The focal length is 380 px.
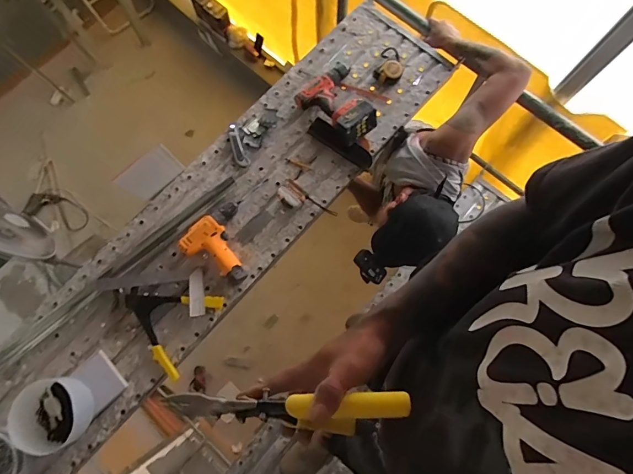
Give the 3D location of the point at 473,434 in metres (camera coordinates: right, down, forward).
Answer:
(0.120, 0.150, 0.291)

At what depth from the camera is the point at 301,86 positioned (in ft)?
3.984

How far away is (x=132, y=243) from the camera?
3.510ft

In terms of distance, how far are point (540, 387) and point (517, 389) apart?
0.021 metres

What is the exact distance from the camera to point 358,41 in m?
1.251

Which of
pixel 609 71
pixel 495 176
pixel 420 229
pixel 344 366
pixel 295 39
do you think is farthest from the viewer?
pixel 295 39

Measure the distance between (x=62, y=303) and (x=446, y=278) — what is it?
1030 mm

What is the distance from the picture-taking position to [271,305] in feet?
9.014

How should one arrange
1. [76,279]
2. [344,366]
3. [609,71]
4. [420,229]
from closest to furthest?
[344,366] < [420,229] < [76,279] < [609,71]

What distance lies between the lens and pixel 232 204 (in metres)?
1.066

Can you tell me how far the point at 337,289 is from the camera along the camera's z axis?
2.698 m

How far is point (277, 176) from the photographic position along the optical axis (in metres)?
1.122

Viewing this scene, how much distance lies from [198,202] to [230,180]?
110 millimetres

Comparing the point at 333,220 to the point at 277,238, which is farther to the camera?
the point at 333,220

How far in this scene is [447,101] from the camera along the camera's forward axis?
187.7cm

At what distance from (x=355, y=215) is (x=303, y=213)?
1.578 metres

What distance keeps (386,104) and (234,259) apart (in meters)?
0.658

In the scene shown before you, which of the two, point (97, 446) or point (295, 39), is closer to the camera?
point (97, 446)

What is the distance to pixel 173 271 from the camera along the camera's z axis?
104.1cm

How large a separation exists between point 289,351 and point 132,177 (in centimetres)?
199.3

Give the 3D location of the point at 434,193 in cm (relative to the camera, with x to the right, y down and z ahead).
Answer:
(31.7, -11.6, 102.6)

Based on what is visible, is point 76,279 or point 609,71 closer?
point 76,279

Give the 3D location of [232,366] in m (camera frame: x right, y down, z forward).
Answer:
(-0.582, 0.895, 2.644)
